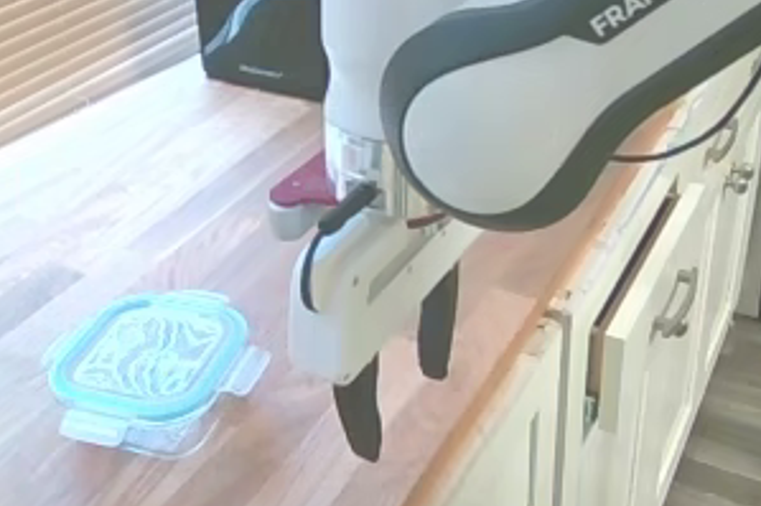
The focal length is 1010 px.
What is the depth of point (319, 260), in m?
0.519
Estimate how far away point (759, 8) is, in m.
0.357
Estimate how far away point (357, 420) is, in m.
0.613
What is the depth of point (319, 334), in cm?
53.1
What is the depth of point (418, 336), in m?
0.687
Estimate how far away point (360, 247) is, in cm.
52.9
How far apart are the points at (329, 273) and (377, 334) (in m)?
0.066
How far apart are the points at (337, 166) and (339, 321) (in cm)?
8.7
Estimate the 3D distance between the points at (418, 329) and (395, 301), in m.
0.116
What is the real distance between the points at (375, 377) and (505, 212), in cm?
21.5
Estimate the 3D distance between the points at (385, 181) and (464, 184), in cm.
13.0
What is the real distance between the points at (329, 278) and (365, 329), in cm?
4.7
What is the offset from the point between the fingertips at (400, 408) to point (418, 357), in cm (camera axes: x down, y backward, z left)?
-2.7, -2.9, -1.4
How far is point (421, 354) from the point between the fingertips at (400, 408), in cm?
4.2
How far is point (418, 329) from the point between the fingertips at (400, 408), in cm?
5.3
